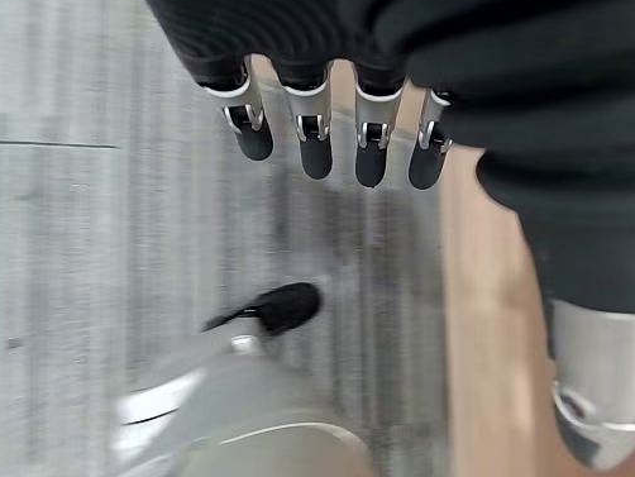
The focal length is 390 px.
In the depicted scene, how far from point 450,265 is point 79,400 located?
1.907ft

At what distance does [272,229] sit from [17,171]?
35.1 cm

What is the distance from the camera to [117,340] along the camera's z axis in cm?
56.6

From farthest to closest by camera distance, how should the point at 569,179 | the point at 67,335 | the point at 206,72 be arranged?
the point at 67,335 > the point at 206,72 > the point at 569,179

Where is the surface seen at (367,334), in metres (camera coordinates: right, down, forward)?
(0.081, 0.156, 0.625)

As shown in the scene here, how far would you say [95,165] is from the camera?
60.0 cm

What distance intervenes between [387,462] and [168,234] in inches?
19.22

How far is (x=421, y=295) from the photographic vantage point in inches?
25.63

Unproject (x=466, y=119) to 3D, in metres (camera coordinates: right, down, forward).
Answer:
(0.023, -0.018, 0.061)

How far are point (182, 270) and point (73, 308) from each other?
149 mm

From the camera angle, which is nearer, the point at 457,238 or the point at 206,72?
the point at 206,72

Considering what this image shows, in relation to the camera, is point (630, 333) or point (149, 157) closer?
point (630, 333)

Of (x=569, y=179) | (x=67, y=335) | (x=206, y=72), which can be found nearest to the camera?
(x=569, y=179)

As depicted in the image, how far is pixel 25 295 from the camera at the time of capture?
558mm

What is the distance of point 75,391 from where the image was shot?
547 millimetres

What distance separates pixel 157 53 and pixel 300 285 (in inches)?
15.94

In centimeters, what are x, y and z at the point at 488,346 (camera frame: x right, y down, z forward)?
(26.6, 16.6, 58.8)

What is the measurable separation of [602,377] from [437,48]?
0.06 m

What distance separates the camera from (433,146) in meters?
0.16

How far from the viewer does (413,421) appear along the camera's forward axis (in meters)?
0.62

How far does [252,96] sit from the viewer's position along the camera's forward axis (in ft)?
0.49

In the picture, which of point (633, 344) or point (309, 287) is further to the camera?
point (309, 287)

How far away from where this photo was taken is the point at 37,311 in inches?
21.91
